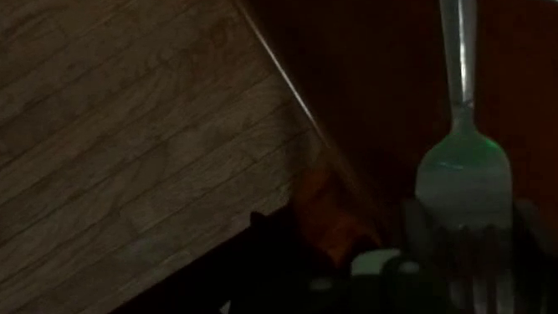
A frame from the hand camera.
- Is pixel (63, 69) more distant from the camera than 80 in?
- No.
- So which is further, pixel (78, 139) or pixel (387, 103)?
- Pixel (78, 139).
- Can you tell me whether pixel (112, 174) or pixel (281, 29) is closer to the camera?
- Pixel (281, 29).
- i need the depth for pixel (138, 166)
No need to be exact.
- Around 45 in.
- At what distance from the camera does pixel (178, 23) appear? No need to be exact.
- Around 44 in.
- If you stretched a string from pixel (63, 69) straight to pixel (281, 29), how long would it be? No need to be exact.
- Around 37 in.
